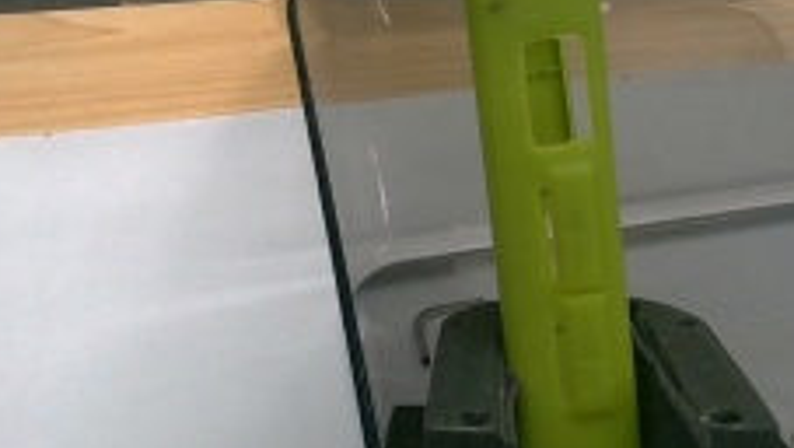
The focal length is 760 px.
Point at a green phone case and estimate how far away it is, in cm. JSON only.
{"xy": [571, 337], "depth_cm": 9.1}
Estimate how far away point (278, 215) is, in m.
0.234
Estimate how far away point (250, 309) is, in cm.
21.4
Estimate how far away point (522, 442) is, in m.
0.093
